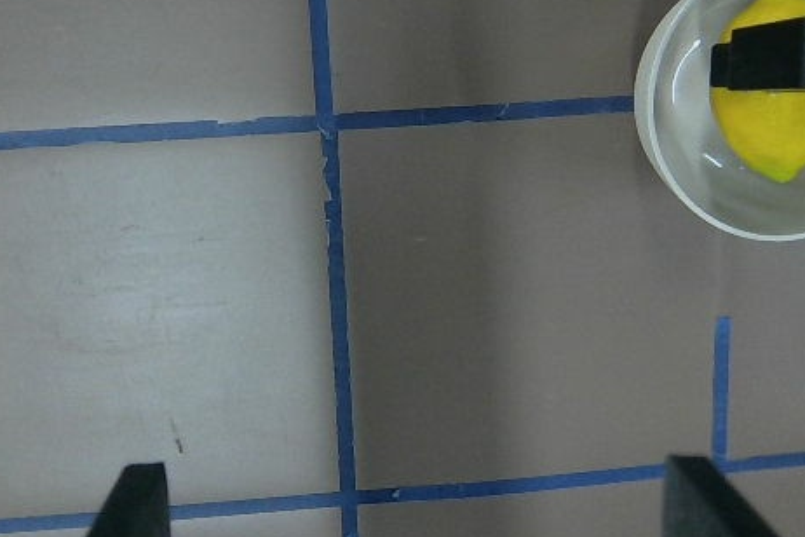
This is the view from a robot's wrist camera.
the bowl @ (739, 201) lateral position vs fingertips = Right 20.5 cm
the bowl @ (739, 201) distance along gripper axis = 29.8 cm
